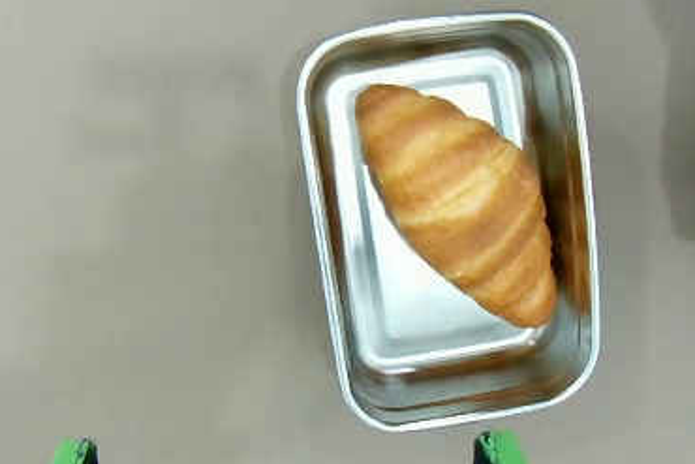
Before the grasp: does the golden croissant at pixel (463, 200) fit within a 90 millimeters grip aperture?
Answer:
Yes
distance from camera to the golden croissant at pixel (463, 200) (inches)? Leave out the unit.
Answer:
11.5
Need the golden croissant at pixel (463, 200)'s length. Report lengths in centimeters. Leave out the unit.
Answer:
12.1
